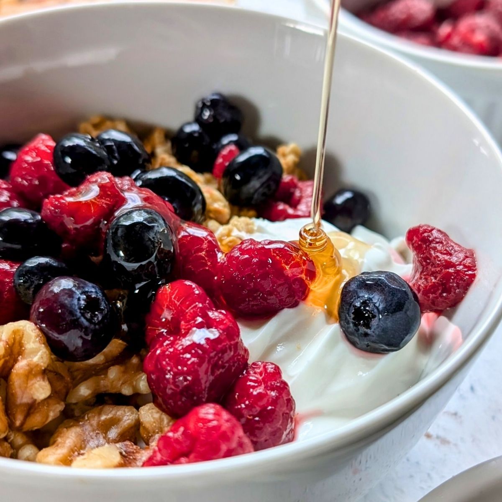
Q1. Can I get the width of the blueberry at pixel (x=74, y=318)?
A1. 1.5cm

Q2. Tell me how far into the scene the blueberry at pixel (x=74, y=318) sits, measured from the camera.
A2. 16.0cm

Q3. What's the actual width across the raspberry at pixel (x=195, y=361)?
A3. 1.9cm

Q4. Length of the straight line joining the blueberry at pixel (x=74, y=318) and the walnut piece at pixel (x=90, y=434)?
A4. 2.0cm

